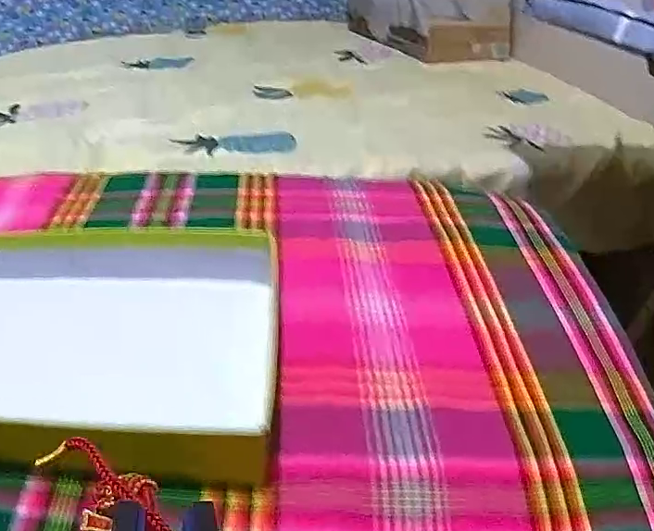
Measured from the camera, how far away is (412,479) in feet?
0.757

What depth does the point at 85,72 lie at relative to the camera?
114.2cm

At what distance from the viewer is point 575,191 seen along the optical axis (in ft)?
2.736

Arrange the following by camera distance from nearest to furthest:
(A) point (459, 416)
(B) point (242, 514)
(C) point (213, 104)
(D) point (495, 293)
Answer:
1. (B) point (242, 514)
2. (A) point (459, 416)
3. (D) point (495, 293)
4. (C) point (213, 104)

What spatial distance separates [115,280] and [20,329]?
0.067 m

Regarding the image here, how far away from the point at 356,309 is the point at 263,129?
0.543 metres

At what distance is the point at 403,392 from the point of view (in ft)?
0.903

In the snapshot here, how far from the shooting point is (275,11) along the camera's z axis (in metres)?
1.543

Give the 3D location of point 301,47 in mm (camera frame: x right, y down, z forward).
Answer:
(-34, -543, 1357)

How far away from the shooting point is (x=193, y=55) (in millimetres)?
1246

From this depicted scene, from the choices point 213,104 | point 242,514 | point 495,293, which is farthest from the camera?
point 213,104

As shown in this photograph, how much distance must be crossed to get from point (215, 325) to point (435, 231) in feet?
0.622

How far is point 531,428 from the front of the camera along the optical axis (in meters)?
0.264

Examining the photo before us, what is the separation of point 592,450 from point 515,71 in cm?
132.6

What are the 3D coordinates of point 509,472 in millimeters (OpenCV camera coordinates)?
(88, 87, 239)

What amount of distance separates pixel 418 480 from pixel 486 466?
0.117 feet

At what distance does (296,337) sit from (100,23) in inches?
53.11

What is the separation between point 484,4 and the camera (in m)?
1.368

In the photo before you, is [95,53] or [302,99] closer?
[302,99]

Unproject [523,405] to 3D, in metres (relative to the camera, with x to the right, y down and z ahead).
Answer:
(0.104, 0.065, 0.276)

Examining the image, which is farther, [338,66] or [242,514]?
[338,66]

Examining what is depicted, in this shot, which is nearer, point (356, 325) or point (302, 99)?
point (356, 325)

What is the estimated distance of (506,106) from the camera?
109.1cm
